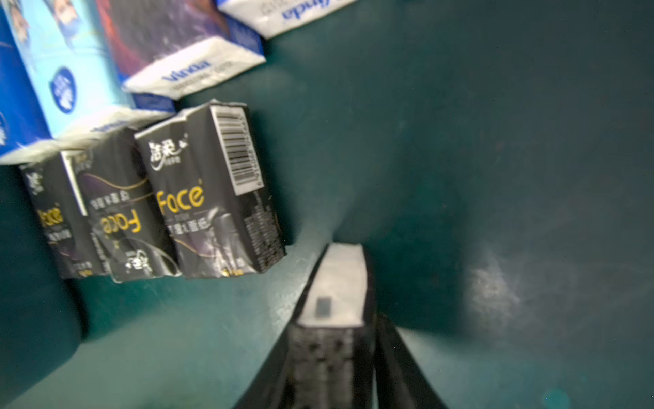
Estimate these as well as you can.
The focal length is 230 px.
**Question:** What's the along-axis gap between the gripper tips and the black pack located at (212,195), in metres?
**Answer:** About 0.015 meters along the axis.

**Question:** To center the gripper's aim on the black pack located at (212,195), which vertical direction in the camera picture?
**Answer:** Direction: up.

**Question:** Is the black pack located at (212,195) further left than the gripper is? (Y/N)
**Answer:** Y.

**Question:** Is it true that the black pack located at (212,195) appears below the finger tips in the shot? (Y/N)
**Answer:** N.

